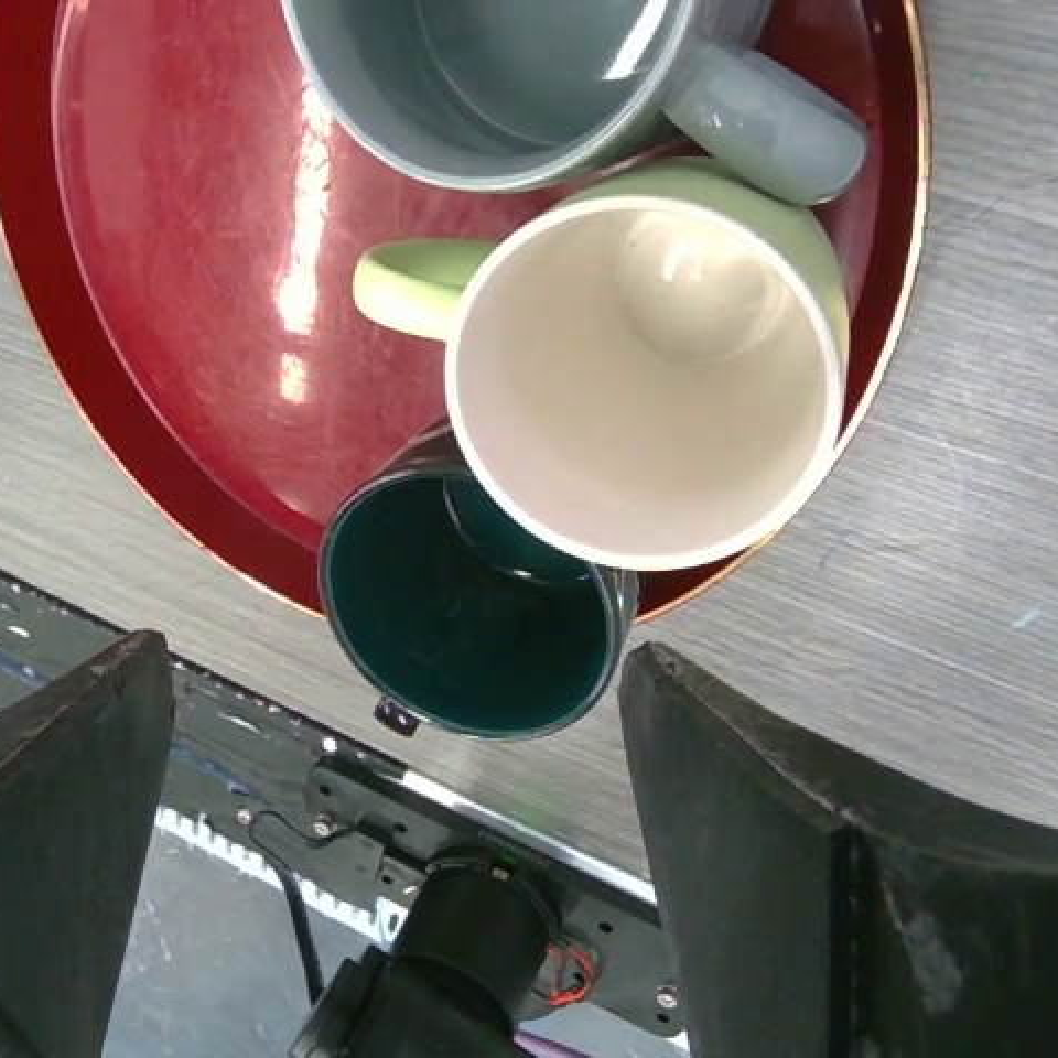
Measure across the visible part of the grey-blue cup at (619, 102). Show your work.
Real size: about 10.7 cm
Edge pixels: (327, 102), (836, 102)
Size in the image = 836 - 327 = 509 px
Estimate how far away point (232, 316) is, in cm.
35.3
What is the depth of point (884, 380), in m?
0.275
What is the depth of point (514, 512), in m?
0.221
